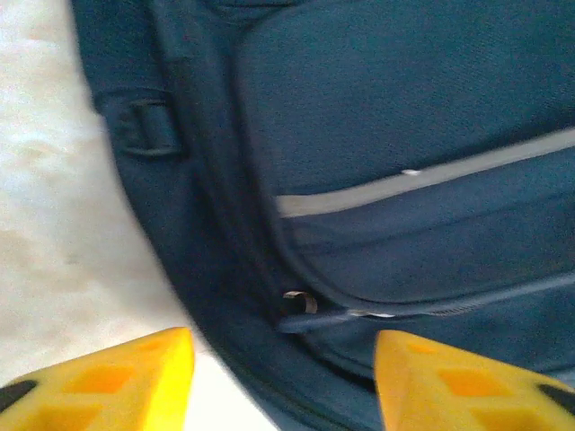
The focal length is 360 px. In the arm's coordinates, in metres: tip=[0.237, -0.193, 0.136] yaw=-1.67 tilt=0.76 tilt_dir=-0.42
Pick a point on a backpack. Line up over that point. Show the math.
Backpack: pixel (346, 170)
Spot straight below the gripper: (236, 331)
Offset right in the picture ≈ 0.041 m
Offset up in the picture ≈ 0.072 m
Picture right, in the arm's axes = (cos(yaw), sin(yaw)) = (cos(-1.67), sin(-1.67)) = (-0.099, -0.995)
Picture up, in the arm's axes = (-sin(yaw), cos(yaw)) = (0.995, -0.099)
Move = offset right * picture right + offset up * picture up = 0.041 * (-0.099, -0.995) + 0.072 * (0.995, -0.099) = (0.068, -0.048) m
Target = tip + move = (0.237, -0.193) + (0.068, -0.048) = (0.305, -0.241) m
Length of the move = sqrt(0.068^2 + (-0.048)^2) = 0.083 m
Lined up already (within 0.02 m)? 0.083 >= 0.02, so no
